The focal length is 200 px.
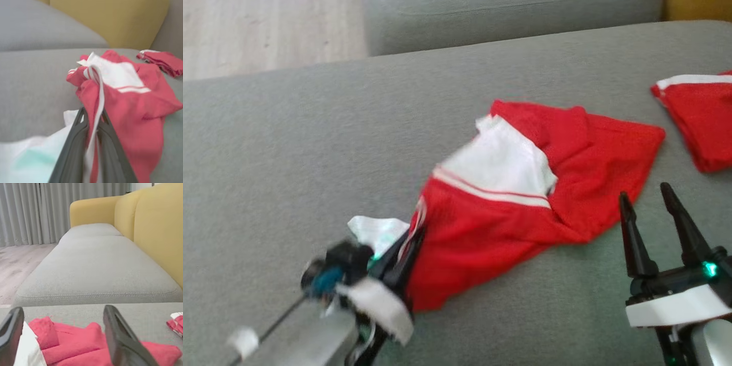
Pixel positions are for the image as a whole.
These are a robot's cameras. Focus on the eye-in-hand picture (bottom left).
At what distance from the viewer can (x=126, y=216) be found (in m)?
1.81

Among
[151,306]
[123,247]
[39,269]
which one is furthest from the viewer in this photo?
[123,247]

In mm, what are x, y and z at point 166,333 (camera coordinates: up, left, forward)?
(-95, -119, 330)

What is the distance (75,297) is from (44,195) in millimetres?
3295

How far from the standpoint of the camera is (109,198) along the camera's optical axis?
2699 mm

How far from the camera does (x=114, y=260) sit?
2.717ft

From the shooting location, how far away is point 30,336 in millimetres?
250

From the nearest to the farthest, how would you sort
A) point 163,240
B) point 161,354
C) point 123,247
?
point 161,354 < point 163,240 < point 123,247

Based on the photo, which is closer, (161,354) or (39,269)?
(161,354)

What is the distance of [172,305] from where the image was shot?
45.7cm

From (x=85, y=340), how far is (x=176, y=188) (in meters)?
0.78

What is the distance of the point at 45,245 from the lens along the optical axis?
347.2cm

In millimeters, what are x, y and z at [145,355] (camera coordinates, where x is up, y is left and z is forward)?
(-30, -20, 74)

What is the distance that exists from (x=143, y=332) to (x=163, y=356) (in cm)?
7.9

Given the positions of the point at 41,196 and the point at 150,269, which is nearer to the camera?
the point at 150,269

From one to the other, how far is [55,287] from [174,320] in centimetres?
39.0

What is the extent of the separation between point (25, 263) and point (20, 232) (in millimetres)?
1531

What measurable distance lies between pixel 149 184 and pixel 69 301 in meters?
2.09

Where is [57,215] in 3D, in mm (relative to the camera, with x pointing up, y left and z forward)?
(1034, 600, 3571)

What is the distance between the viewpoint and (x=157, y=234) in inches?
39.20

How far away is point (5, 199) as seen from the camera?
3.49 m

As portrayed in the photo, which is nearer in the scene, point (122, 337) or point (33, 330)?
point (122, 337)

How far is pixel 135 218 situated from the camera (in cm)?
153.2
